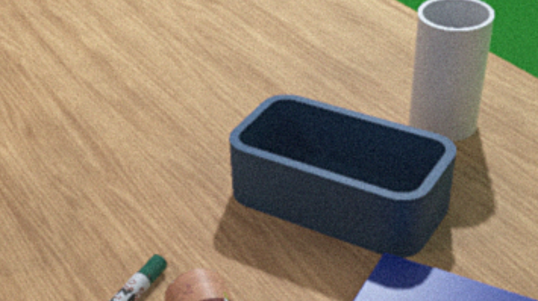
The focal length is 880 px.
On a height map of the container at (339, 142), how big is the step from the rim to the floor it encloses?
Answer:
4cm.
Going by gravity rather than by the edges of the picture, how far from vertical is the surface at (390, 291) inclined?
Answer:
90 degrees.
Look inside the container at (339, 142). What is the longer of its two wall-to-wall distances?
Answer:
11cm.
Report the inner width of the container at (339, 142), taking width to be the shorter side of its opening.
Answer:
6cm.
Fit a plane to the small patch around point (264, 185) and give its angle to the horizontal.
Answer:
90 degrees.
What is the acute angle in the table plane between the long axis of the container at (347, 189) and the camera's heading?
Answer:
59 degrees.
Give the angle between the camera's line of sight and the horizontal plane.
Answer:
35 degrees.
